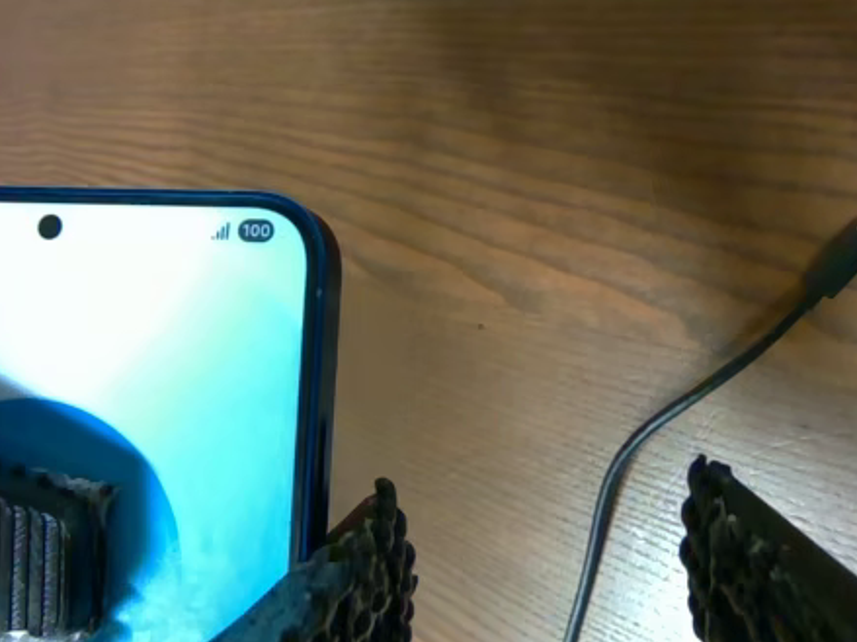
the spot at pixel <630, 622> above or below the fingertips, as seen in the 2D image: Below.
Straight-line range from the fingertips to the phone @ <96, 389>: 6.2 cm.
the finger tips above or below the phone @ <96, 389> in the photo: Below.
